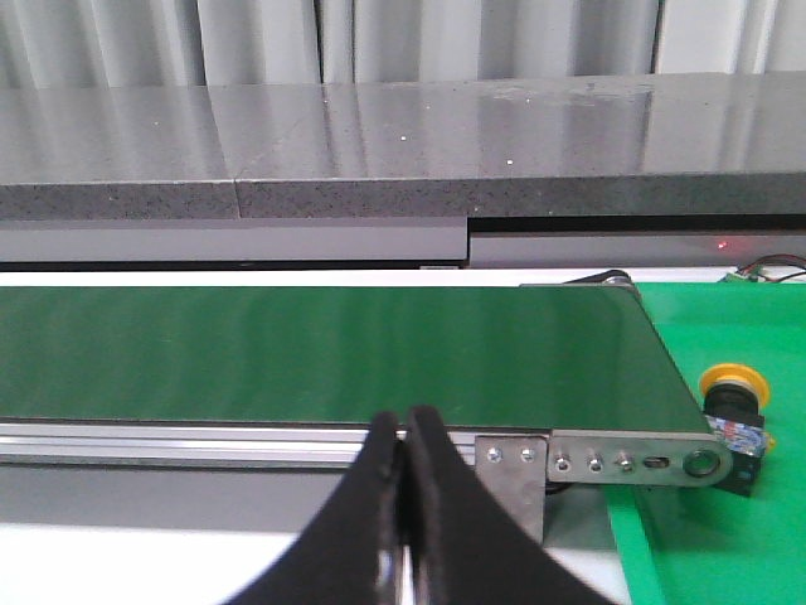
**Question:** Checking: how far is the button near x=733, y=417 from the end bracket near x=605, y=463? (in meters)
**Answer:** approx 0.114 m

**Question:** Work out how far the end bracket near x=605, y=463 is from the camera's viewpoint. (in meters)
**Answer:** Its depth is about 0.288 m.

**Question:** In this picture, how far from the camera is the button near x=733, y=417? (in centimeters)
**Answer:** Depth: 35.2 cm.

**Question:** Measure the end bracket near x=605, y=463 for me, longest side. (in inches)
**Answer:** 3.2 in.

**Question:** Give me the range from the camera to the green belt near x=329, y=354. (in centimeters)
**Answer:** Close to 35.8 cm.

